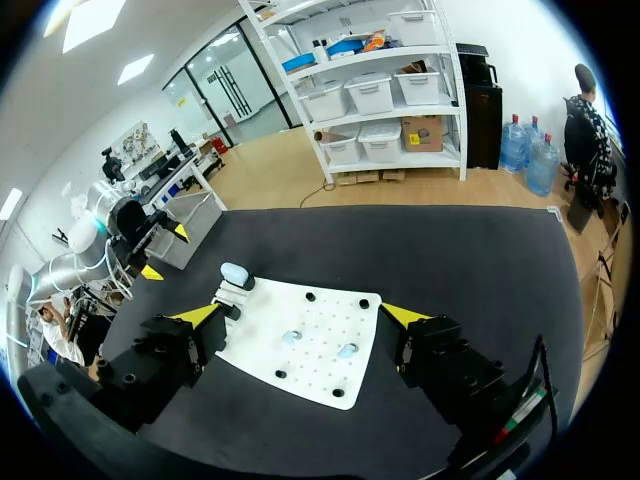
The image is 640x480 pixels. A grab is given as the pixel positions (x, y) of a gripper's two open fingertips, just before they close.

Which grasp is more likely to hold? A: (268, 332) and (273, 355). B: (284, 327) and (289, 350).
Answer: B

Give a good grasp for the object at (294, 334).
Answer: [[290, 327], [294, 347]]

